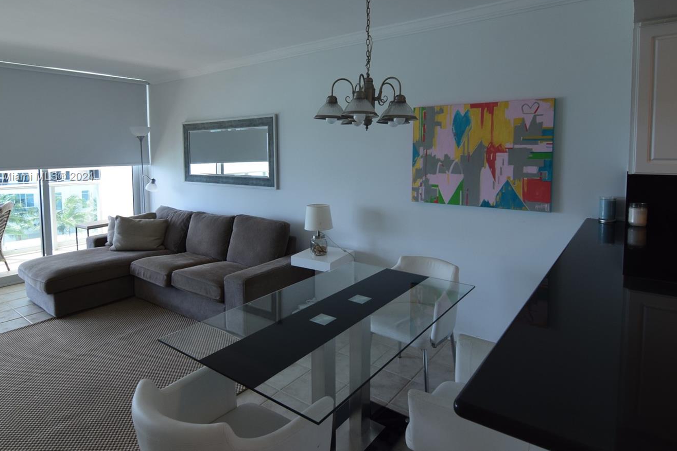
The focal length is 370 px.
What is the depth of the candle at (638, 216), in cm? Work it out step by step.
Edges: (637, 202), (637, 227)
Physical span ≈ 14.3 cm
Span in the image = 227 - 202 = 25 px
Distance from the camera = focal length × physical span / span in the image = 370 × 14.3 / 25 = 211.6 cm
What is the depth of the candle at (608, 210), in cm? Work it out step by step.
Edges: (608, 197), (607, 223)
Physical span ≈ 15.7 cm
Span in the image = √((608 - 607)² + (223 - 197)²) = 26 px
Distance from the camera = focal length × physical span / span in the image = 370 × 15.7 / 26 = 223.4 cm
